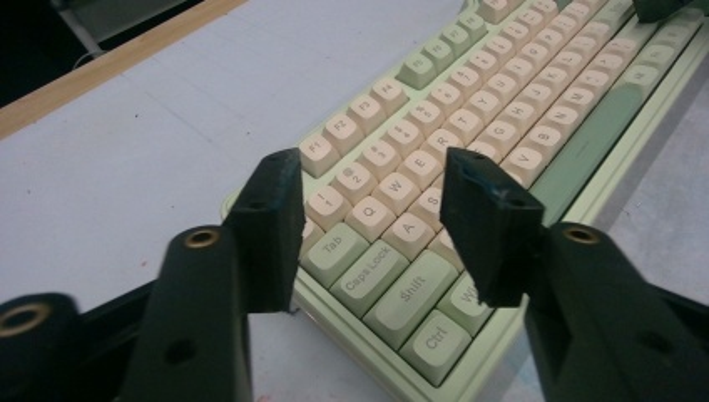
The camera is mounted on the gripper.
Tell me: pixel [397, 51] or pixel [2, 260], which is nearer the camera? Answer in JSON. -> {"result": "pixel [2, 260]"}
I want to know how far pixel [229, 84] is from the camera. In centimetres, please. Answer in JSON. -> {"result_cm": 29.8}
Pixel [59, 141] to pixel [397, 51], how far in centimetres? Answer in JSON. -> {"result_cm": 27.6}
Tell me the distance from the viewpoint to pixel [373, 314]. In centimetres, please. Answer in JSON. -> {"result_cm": 14.0}
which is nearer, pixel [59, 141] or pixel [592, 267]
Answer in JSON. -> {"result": "pixel [592, 267]"}
